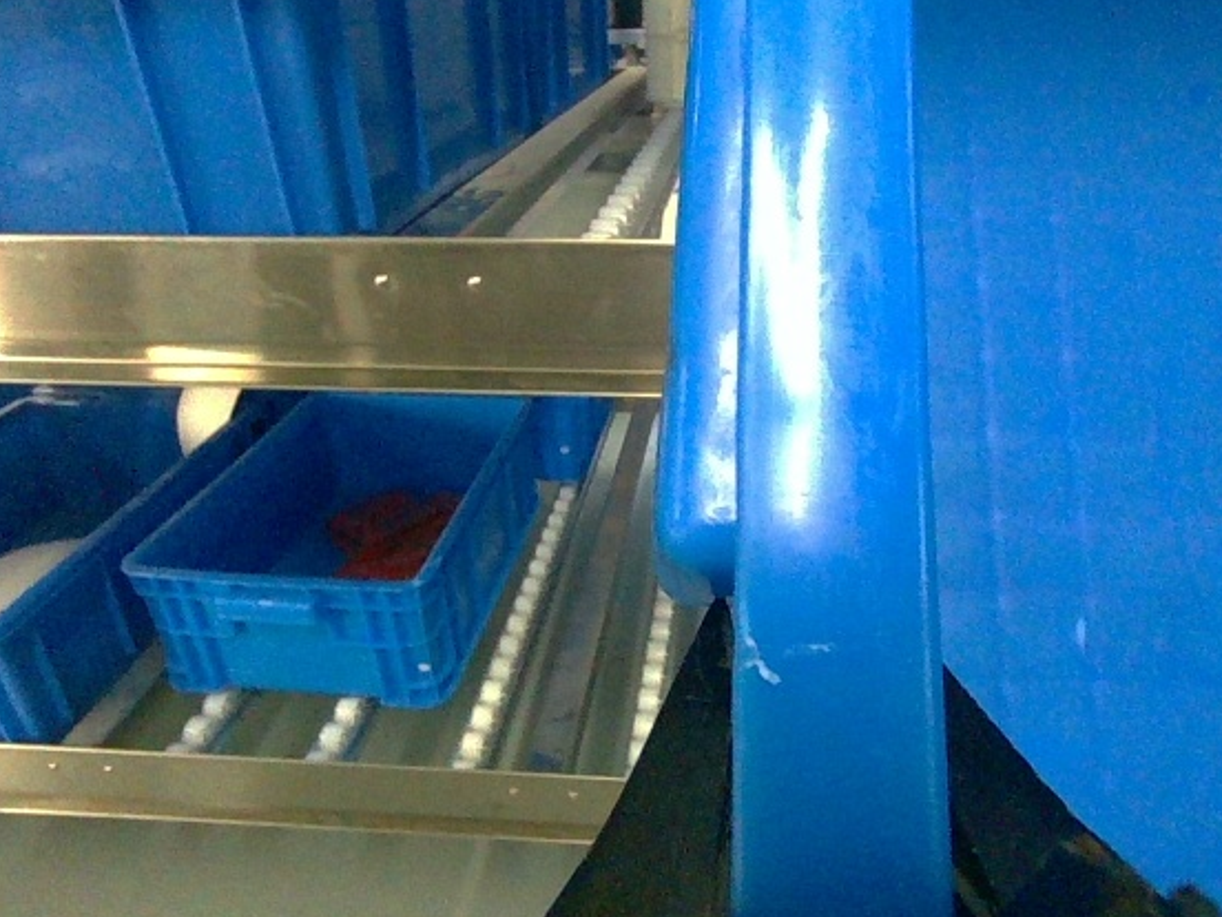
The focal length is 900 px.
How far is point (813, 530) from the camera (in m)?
0.070
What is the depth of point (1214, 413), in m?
0.237
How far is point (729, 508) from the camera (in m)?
0.074
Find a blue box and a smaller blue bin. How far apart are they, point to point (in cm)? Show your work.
Blue box: at (251, 608), depth ≈ 89.5 cm
Smaller blue bin: at (74, 461), depth ≈ 121.4 cm
Offset across the image ≈ 42.8 cm
Depth offset = 121.4 − 89.5 = 31.9 cm
Total distance = √(offset across the image² + depth offset²) = √(42.8² + 31.9²) = 53.4 cm
